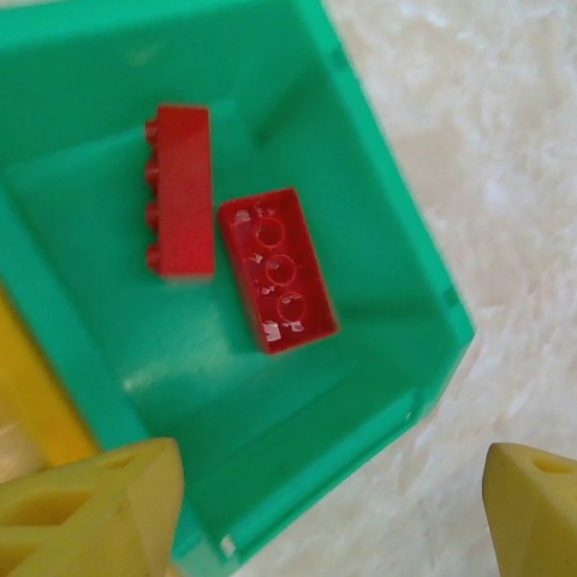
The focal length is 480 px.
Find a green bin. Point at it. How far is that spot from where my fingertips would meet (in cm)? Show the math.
Where the fingertips would meet: pixel (333, 465), depth ≈ 9.4 cm
Green bin: pixel (386, 230), depth ≈ 16.9 cm
Ahead = object depth - fingertip depth = 16.9 - 9.4 = 7.5 cm
Right of the fingertips ≈ 1.9 cm
Down from the fingertips ≈ -5.6 cm
Total distance = √(ahead² + right² + down²) = √(7.5² + 1.9² + (-5.6)²) = 9.6 cm
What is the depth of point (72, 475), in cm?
7.4
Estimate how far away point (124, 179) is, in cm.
19.3
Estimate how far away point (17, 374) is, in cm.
11.1
